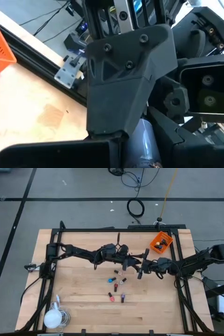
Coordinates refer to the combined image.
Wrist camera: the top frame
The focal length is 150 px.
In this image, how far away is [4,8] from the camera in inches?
88.60

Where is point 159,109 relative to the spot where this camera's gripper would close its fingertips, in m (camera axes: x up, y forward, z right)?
(-0.003, 0.021, 0.025)

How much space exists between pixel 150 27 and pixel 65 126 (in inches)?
11.74

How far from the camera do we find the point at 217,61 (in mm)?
119

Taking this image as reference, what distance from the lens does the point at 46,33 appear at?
2638 mm

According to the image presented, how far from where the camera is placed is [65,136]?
313 mm

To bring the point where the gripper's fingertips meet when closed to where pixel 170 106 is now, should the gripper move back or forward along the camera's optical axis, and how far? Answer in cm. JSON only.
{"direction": "forward", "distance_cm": 2.0}

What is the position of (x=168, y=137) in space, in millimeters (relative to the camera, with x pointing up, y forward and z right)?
(-22, 62, 24)

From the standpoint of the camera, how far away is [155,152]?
64 mm

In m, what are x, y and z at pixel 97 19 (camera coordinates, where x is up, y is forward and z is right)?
(0.049, 0.116, -0.011)

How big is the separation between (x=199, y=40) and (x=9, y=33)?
17.50 inches

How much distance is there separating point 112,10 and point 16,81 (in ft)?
0.972

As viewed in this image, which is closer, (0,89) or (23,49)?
(0,89)

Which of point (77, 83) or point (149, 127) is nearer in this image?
point (149, 127)

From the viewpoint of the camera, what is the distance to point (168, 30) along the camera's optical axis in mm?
90

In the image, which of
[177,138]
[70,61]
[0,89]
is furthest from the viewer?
[70,61]

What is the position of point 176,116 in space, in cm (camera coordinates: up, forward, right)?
(-2.9, 13.1, 5.7)

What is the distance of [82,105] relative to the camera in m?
0.426

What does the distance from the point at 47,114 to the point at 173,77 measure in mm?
277

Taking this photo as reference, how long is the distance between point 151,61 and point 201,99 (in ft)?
0.265

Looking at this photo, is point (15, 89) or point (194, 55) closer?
point (194, 55)

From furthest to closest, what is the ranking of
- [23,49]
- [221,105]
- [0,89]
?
[23,49]
[0,89]
[221,105]

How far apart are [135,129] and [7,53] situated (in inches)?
12.30

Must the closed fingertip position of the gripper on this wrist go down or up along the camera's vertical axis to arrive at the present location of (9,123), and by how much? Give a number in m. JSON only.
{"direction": "down", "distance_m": 0.045}

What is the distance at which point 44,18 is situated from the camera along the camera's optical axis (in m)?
3.030

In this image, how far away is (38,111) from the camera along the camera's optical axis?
12.29 inches

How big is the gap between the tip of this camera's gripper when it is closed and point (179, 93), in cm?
4.5
